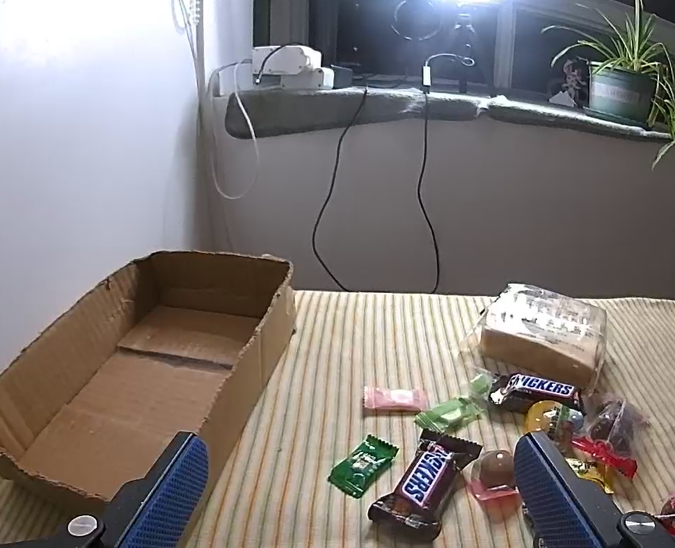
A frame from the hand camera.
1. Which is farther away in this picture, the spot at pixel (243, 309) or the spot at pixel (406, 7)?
The spot at pixel (406, 7).
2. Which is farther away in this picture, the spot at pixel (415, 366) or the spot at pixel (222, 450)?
The spot at pixel (415, 366).
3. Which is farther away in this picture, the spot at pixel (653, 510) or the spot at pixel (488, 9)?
The spot at pixel (488, 9).
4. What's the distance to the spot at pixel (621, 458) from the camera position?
22 cm.
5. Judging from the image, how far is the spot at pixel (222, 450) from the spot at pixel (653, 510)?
28 cm.
